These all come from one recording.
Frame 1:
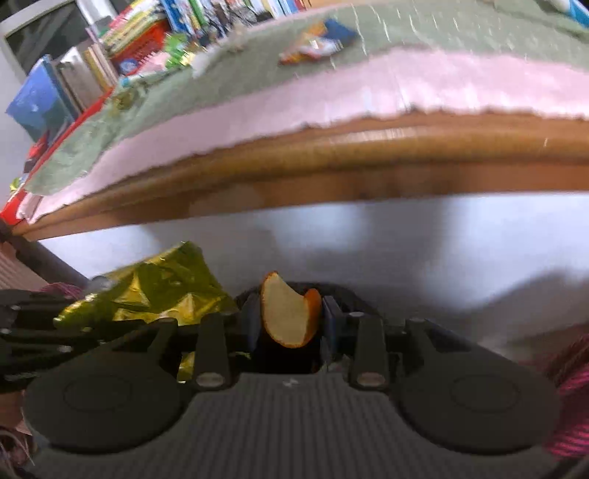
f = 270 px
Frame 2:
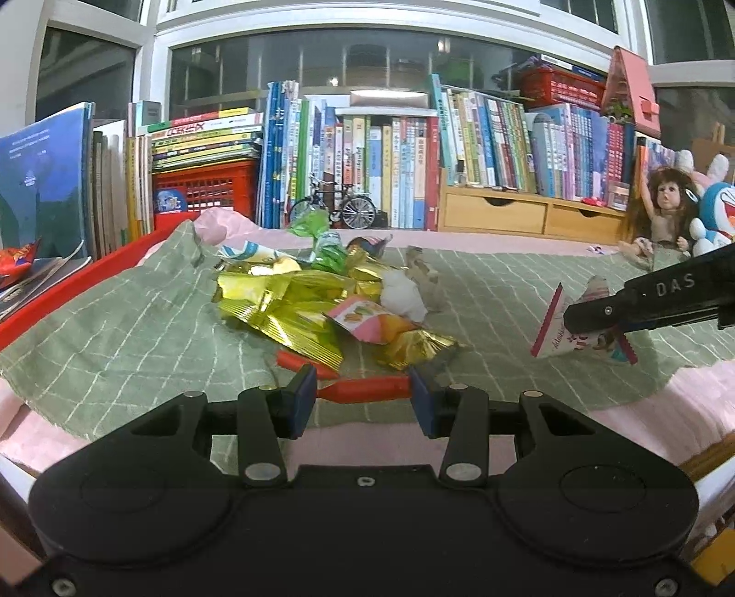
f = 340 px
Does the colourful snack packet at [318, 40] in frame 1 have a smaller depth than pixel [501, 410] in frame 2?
no
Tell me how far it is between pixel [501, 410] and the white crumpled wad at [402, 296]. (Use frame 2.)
21.2 centimetres
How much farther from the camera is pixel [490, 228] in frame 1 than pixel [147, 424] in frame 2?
12.9 centimetres
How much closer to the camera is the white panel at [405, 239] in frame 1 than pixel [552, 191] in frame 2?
41.2 centimetres
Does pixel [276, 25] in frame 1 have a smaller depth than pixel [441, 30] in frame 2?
yes
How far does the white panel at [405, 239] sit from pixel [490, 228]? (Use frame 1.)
8.4 centimetres
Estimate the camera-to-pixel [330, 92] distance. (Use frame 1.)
15.4 centimetres
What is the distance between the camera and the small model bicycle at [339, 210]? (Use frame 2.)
65.8 centimetres
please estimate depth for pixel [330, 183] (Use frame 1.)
17.3 centimetres
